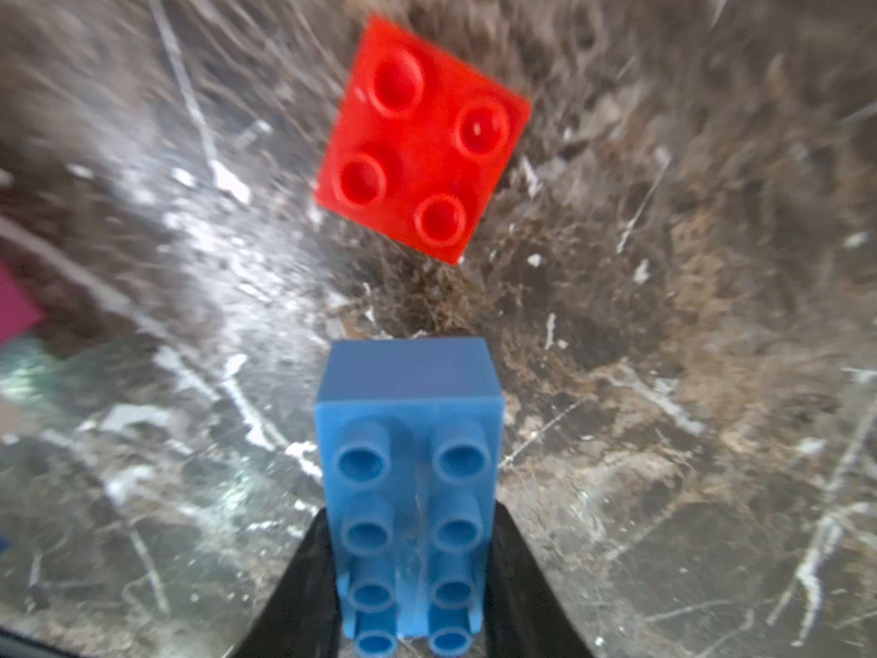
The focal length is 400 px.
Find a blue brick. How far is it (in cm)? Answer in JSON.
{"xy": [408, 400], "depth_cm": 6.6}
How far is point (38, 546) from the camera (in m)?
0.136
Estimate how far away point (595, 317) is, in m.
0.110
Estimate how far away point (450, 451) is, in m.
0.071
